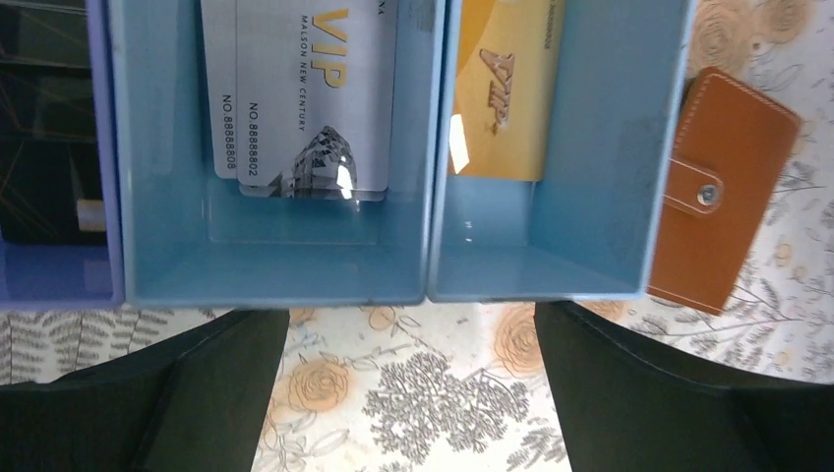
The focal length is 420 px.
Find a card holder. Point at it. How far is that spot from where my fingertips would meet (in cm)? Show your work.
Where the fingertips would meet: pixel (412, 294), depth: about 14.9 cm
Card holder: pixel (737, 127), depth: about 19.1 cm
Forward = object depth - fingertip depth = 19.1 - 14.9 = 4.2 cm
Right of the fingertips: about 14.8 cm
Down from the fingertips: about -7.1 cm
Distance = sqrt(forward^2 + right^2 + down^2) = sqrt(4.2^2 + 14.8^2 + (-7.1)^2) = 16.9 cm
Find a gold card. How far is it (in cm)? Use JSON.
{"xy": [510, 29], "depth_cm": 16.2}
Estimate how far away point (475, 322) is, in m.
0.204
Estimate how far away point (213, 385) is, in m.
0.093
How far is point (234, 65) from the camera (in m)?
0.139
